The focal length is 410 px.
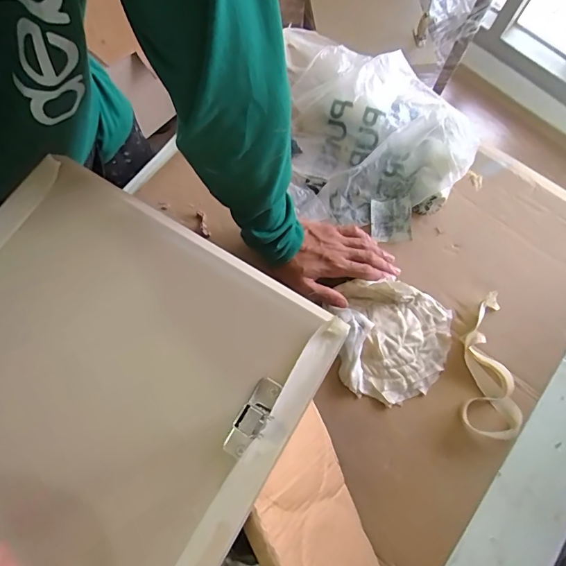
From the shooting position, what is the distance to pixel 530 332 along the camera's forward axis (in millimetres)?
565

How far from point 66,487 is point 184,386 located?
0.11m

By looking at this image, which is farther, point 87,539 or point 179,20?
point 87,539

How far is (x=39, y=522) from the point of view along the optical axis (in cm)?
28.2

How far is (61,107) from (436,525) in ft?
1.94

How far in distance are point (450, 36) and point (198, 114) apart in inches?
45.11

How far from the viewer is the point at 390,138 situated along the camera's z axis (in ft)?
1.88

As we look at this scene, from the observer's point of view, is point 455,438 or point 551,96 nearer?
point 455,438

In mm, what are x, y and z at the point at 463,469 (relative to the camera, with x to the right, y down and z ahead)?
(225, 232, 507)

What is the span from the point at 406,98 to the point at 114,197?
481 mm

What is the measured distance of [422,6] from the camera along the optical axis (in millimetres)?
1078

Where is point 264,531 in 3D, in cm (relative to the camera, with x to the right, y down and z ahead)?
(-1.4, 18.7, 30.6)

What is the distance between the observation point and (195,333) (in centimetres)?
32.2

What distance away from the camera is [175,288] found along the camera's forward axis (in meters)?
0.33

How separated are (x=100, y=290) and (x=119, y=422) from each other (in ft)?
0.35

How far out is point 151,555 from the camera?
0.924 ft

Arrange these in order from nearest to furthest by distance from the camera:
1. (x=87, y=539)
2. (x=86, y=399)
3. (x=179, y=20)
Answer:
(x=179, y=20) → (x=87, y=539) → (x=86, y=399)

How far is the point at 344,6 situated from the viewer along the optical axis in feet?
4.49

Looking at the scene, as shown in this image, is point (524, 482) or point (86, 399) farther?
point (524, 482)

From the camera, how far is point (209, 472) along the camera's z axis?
0.30 m

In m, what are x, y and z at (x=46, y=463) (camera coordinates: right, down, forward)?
(-0.173, 0.132, 0.298)

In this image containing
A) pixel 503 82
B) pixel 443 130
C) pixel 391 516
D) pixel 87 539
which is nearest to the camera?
pixel 87 539

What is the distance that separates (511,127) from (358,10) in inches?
29.40
